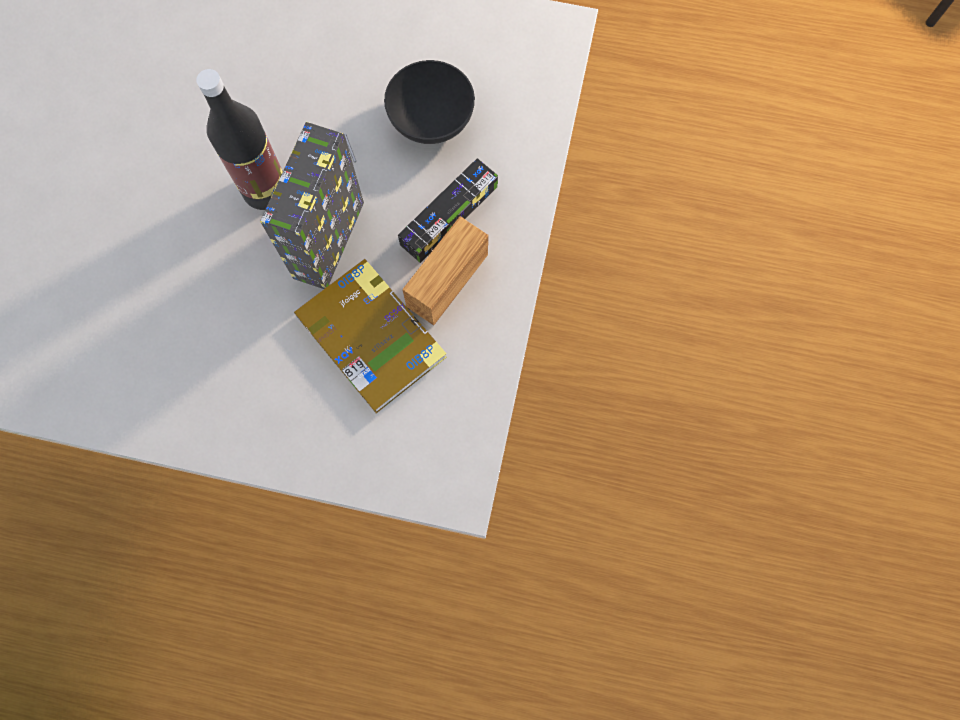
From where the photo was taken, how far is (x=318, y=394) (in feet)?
4.199

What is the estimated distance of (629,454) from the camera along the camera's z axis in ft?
6.943

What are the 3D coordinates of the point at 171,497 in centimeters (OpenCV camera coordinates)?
(-76.3, 34.0, 208.5)

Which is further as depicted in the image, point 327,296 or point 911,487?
point 911,487

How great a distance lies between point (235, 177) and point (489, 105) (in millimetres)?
439

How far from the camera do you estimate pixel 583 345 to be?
2.194 m

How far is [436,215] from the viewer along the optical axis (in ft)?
4.316

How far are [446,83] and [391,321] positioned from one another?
1.391ft

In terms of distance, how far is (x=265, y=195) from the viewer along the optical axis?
132.0 cm

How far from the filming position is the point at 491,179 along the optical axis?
133.3 cm

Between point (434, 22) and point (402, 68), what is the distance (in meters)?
0.151

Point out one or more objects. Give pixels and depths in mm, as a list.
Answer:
- bottle (240, 142): 1177 mm
- box (448, 209): 1318 mm

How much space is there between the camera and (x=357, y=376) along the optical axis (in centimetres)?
126.6

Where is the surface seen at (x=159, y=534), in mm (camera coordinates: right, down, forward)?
(-783, 427, 2060)

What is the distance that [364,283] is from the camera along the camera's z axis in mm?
1307

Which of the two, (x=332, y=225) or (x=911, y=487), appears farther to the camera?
(x=911, y=487)

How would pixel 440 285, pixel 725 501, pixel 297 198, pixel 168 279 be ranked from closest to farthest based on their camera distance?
1. pixel 297 198
2. pixel 440 285
3. pixel 168 279
4. pixel 725 501

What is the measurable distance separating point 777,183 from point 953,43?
0.714 meters
